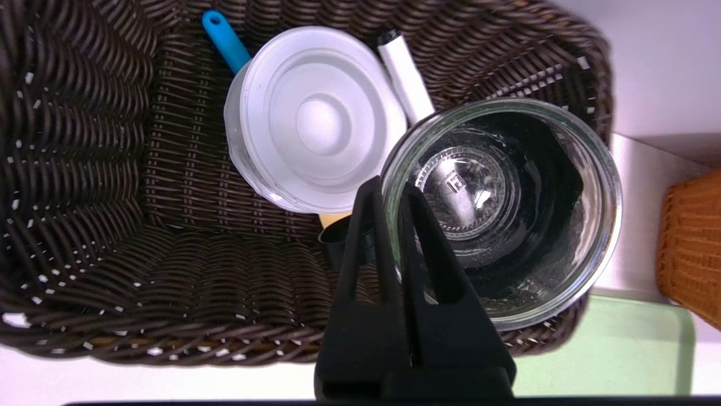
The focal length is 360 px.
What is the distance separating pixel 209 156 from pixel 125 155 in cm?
4.8

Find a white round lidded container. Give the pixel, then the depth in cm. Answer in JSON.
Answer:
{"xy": [312, 115], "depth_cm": 22.2}

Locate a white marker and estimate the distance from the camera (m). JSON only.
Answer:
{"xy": [403, 73], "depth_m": 0.227}

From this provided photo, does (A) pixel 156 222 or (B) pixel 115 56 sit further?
(A) pixel 156 222

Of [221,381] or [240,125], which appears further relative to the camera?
[221,381]

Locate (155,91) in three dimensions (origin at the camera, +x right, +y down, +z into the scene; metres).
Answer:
(-0.128, -0.069, 0.228)

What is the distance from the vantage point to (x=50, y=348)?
130 mm

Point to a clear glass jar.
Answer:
(502, 208)

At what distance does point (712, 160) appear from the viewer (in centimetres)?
39.4

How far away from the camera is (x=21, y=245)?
137 mm

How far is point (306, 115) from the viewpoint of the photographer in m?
0.220

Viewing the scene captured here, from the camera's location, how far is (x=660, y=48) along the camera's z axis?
0.232 m

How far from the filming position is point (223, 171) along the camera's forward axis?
24.1cm

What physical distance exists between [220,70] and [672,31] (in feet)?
0.922

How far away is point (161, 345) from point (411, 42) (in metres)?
0.219

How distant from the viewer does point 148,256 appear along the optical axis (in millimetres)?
190

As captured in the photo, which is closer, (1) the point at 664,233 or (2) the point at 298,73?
(2) the point at 298,73

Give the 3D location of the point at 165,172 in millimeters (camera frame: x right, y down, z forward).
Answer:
(-121, -18, 229)

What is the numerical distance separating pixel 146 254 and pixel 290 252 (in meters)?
0.082

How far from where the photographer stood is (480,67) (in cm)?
26.1
